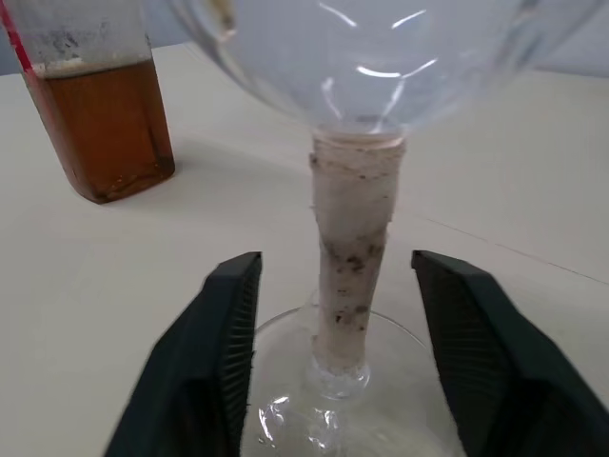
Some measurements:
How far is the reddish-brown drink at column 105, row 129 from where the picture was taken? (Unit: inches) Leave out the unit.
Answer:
8
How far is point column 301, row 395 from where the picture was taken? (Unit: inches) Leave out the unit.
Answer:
4
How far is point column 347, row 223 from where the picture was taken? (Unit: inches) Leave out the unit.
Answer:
3
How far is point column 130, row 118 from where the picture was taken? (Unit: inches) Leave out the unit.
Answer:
8
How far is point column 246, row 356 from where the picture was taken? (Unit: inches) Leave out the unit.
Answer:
3
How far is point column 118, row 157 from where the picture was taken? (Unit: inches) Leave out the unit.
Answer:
8
